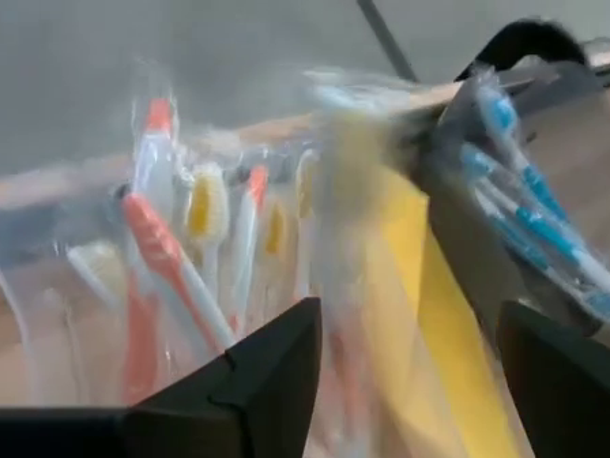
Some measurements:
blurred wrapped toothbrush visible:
Y
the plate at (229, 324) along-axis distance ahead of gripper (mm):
not in frame
